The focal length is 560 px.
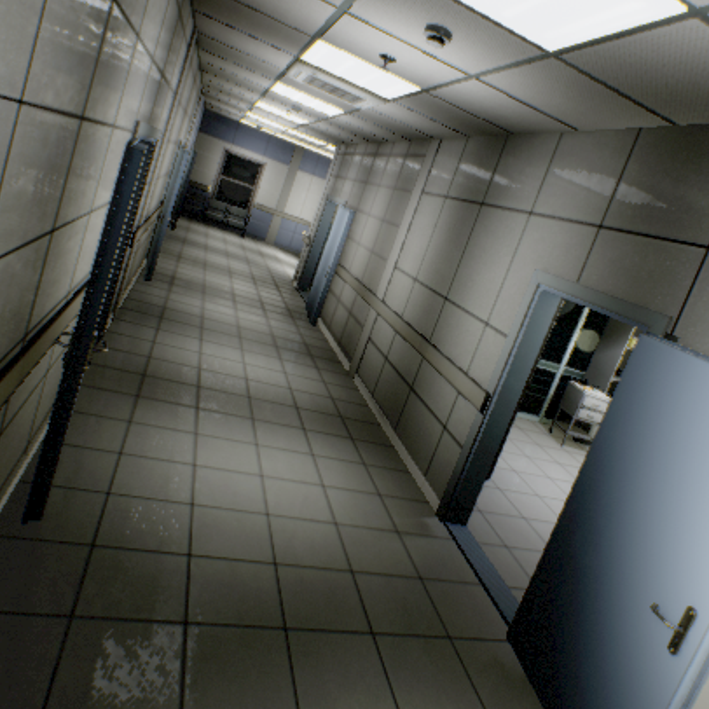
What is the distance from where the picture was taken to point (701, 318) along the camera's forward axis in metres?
2.77

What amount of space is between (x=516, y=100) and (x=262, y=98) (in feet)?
21.2

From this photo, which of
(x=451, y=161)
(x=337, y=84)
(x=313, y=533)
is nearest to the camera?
(x=313, y=533)

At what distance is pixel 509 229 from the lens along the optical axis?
187 inches

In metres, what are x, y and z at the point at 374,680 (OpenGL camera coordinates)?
(0.12, -1.61, -2.92)

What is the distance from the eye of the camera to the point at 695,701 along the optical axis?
2.43 m

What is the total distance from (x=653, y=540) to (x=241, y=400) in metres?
3.98

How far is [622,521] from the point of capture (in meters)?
2.81

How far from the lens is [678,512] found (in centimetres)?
249

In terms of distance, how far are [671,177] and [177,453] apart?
3866mm

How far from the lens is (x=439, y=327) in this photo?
18.2 ft

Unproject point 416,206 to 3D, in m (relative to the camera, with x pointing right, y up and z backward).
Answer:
(0.81, 1.89, -6.90)

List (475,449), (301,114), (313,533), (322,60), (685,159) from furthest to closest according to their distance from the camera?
(301,114) → (322,60) → (475,449) → (313,533) → (685,159)

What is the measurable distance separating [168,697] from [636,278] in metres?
3.20

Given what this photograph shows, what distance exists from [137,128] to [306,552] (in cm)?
303

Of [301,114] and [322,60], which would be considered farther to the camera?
[301,114]

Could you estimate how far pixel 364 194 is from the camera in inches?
368

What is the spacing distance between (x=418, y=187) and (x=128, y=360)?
12.9 feet

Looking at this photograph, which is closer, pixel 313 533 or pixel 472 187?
pixel 313 533

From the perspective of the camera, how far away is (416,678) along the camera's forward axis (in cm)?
301

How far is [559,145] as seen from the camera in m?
4.31

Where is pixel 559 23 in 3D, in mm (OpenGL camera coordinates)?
(973, 1567, -2457)
